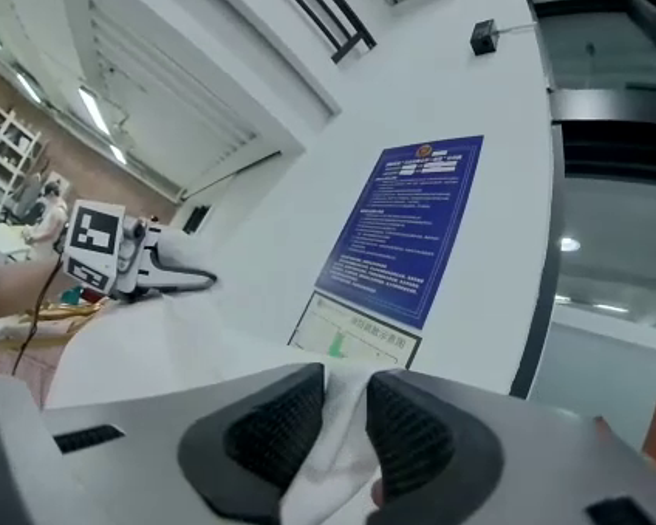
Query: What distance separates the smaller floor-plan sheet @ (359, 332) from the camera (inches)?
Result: The depth is 17.2 inches.
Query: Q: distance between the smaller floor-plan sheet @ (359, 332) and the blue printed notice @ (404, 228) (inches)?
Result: Straight line: 9.1 inches.
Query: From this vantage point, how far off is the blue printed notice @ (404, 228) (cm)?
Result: Maybe 47.1 centimetres.
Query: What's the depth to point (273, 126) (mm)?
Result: 1090 millimetres.
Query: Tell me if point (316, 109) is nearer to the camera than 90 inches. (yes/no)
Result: Yes.
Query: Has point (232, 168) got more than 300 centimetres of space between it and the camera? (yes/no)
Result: No.
